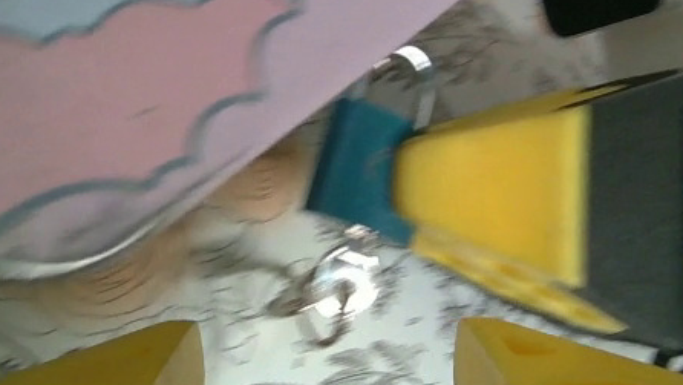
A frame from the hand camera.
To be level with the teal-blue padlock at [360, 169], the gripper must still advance 3.9 cm.
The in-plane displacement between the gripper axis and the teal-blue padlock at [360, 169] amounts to 0.7 cm to the right and 1.0 cm up.
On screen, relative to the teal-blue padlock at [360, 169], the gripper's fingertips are lower.
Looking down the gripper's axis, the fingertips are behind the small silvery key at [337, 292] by 5.8 cm.
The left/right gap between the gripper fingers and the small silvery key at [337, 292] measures 0.3 cm to the right.
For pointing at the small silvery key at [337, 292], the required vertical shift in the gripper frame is down.
